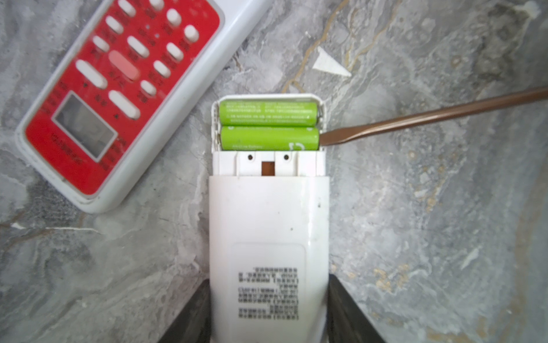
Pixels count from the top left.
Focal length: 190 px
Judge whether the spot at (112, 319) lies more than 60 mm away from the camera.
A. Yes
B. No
A
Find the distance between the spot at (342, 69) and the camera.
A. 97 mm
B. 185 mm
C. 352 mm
A
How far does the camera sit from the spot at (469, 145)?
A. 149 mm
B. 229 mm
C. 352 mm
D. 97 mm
D
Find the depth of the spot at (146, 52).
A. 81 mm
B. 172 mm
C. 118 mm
A
